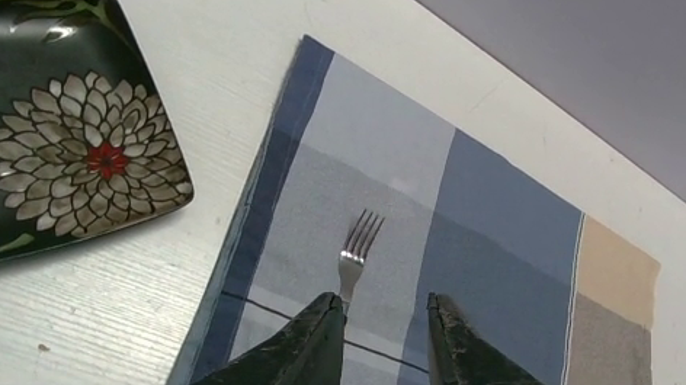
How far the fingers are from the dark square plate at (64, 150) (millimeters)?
Around 363 millimetres to the dark square plate at (64, 150).

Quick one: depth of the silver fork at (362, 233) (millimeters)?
The camera is 533 millimetres from the silver fork at (362, 233).

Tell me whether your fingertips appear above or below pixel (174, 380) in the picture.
In the picture, the fingertips are above pixel (174, 380).

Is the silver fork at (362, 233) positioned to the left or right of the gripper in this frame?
For the silver fork at (362, 233), it's left.

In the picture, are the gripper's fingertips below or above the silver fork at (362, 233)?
The gripper's fingertips appear below the silver fork at (362, 233) in the picture.

